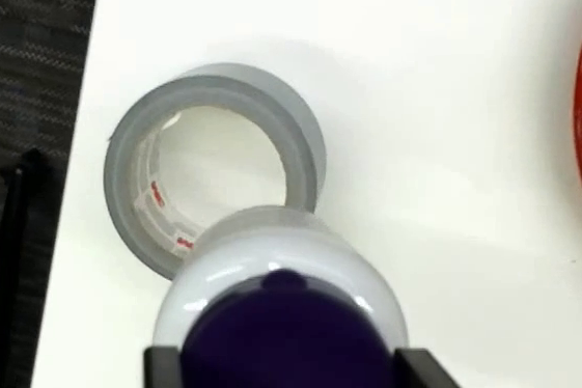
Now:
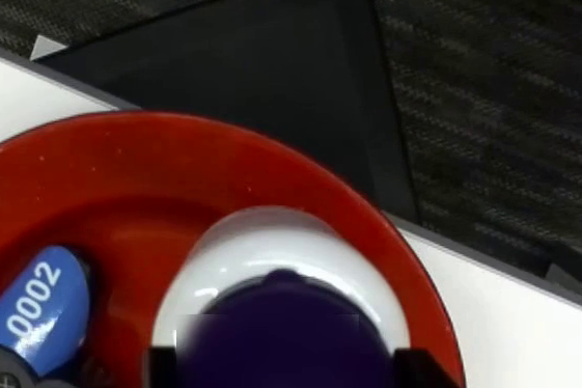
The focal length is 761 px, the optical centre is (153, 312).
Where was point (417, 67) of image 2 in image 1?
out of view
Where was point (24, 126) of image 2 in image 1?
out of view
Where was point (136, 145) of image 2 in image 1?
out of view
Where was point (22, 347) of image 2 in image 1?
out of view
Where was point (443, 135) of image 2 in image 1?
out of view
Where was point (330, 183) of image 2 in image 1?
out of view
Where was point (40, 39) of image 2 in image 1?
out of view
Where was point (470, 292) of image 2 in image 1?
out of view
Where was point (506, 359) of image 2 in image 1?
out of view
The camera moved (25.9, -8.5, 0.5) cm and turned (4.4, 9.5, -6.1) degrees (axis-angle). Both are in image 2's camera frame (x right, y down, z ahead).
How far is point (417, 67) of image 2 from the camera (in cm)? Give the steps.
In image 1: out of view, so can't triangulate
Depth by eye ≈ 100.0 cm
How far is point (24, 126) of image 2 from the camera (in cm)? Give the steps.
In image 1: out of view, so can't triangulate
Depth by eye ≈ 31.9 cm
